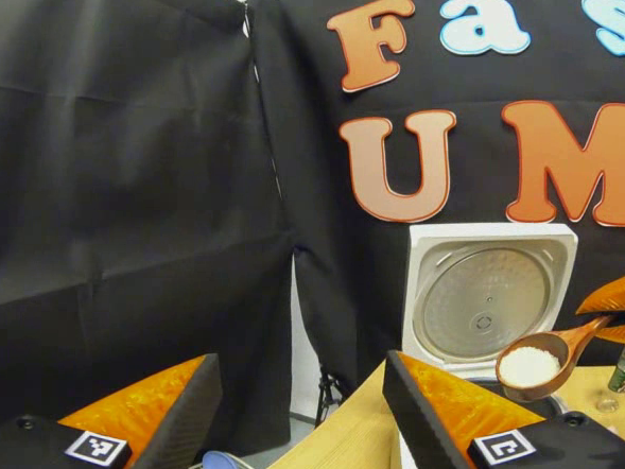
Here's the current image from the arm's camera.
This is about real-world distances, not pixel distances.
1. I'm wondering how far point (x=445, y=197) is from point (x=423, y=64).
0.417 m
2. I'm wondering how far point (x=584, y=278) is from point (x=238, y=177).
0.961 m
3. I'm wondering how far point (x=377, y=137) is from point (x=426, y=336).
0.655 m
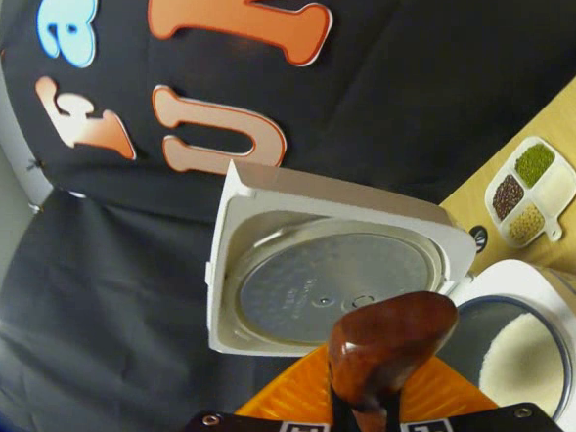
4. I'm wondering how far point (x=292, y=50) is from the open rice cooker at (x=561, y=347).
0.515 m
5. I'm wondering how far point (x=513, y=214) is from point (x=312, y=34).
0.447 m
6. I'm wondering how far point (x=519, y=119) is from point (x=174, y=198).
0.841 m
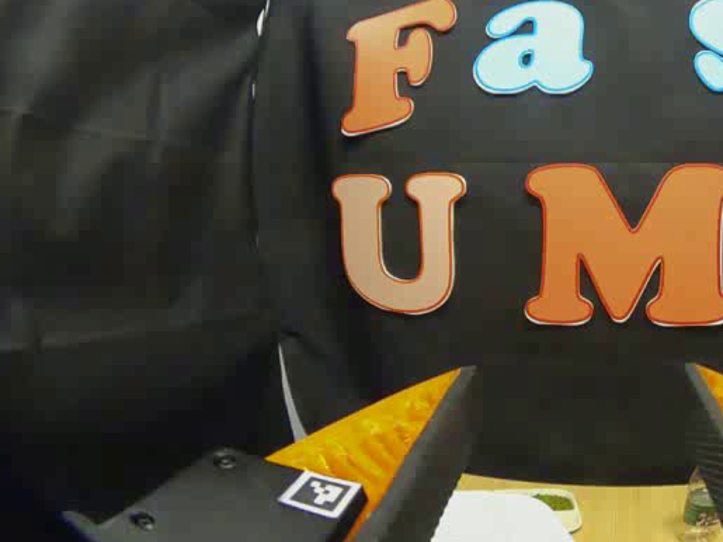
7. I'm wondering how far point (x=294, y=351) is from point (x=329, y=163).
0.546 m
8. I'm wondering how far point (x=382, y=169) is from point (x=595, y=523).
0.879 m
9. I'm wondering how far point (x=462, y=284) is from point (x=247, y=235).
0.575 m
